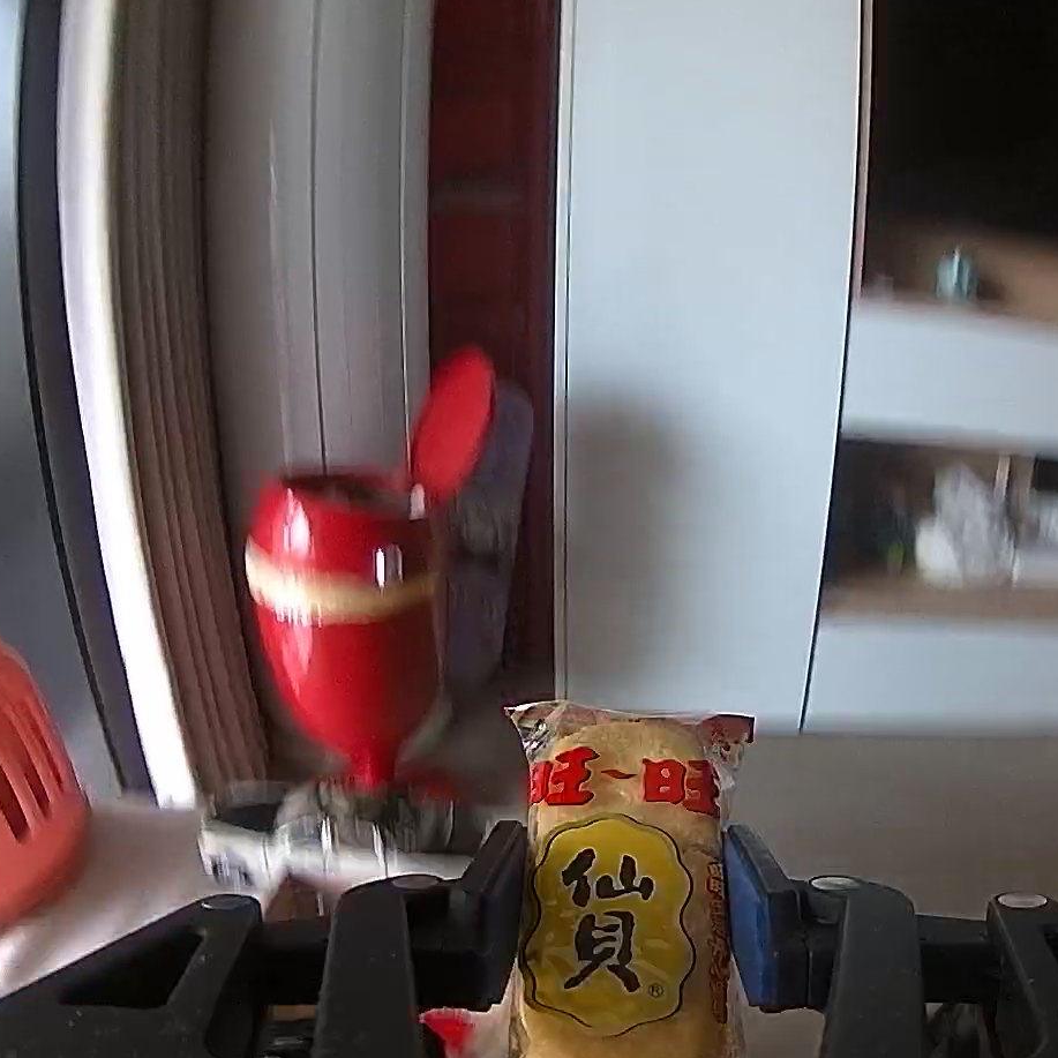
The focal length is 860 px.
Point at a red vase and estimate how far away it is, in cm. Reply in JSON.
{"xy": [337, 550], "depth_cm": 94.5}
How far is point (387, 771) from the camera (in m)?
1.208
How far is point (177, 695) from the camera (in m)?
1.077
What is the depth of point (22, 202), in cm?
75.6
